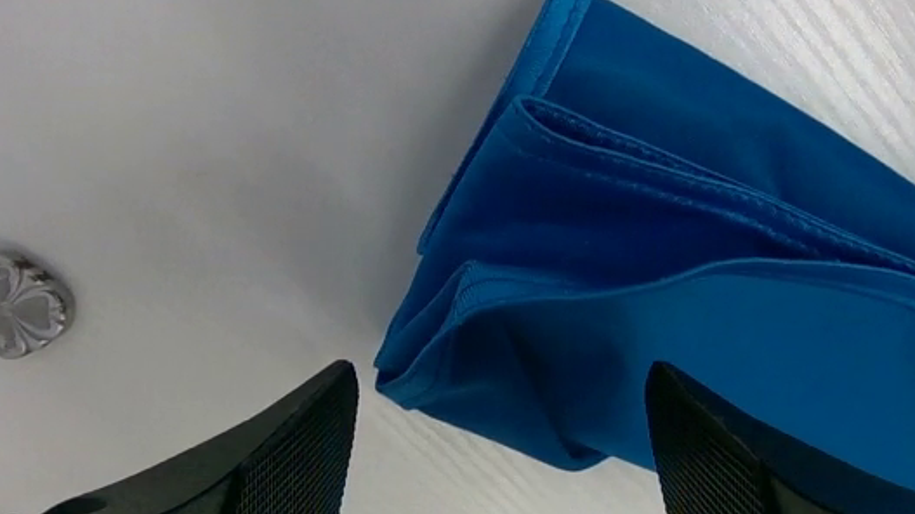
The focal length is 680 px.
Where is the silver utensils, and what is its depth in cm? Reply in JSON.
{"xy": [11, 304], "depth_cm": 16.4}
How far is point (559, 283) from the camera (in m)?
0.158
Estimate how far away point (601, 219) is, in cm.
15.8
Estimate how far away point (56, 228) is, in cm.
16.2
